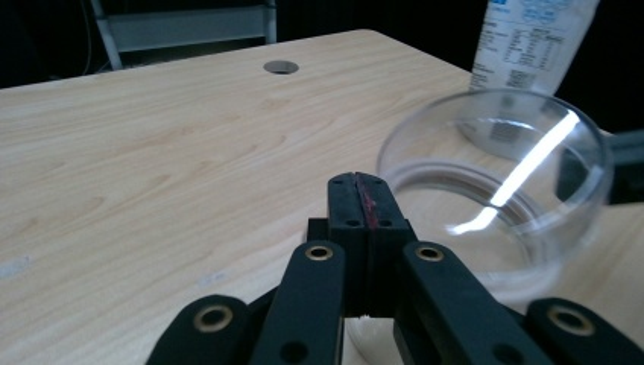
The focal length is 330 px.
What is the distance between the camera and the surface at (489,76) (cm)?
Depth: 31.1 cm.
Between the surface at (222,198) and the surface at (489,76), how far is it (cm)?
I get 26.9 cm.
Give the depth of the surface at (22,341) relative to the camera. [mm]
I'd estimate 175 mm.
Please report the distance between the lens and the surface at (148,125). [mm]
Depth: 332 mm.
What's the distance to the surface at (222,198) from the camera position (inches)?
The surface at (222,198) sits about 10.4 in away.
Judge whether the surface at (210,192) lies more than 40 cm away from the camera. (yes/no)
no
